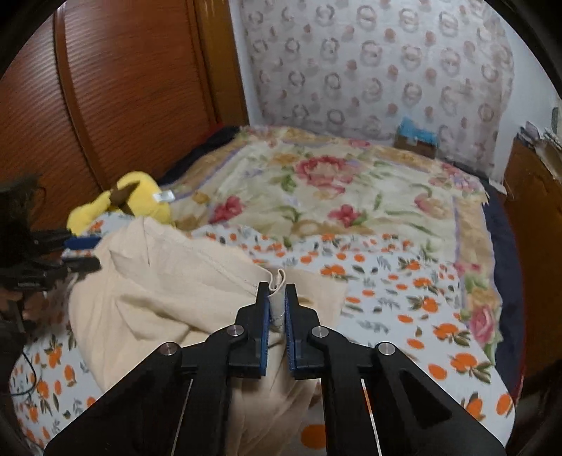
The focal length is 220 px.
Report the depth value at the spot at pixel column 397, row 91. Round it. Estimated at 118 centimeters.
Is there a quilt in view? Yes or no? Yes
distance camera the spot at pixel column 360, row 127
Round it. About 155 centimeters from the camera.
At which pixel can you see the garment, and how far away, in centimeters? column 169, row 291, 15 centimeters
